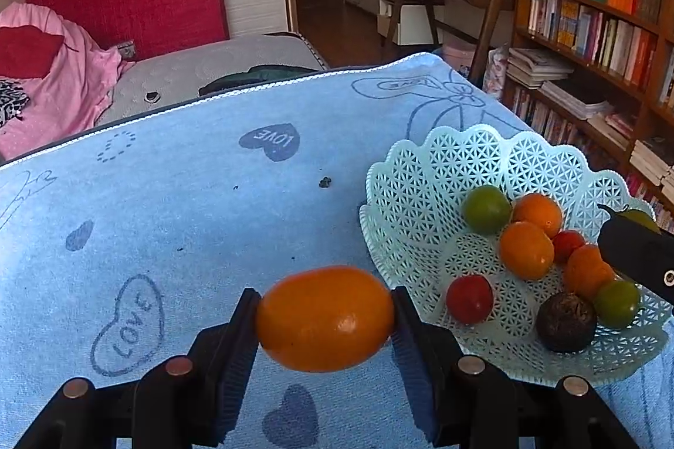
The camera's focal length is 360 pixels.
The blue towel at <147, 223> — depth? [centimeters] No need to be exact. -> 29 centimeters
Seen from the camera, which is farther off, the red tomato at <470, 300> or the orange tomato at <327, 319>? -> the red tomato
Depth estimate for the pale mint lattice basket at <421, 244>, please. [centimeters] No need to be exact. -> 24 centimeters
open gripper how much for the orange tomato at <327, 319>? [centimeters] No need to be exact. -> 4 centimeters
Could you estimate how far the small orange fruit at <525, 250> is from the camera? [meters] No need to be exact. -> 0.20 meters
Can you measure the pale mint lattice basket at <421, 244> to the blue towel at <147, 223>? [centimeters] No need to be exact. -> 22 centimeters
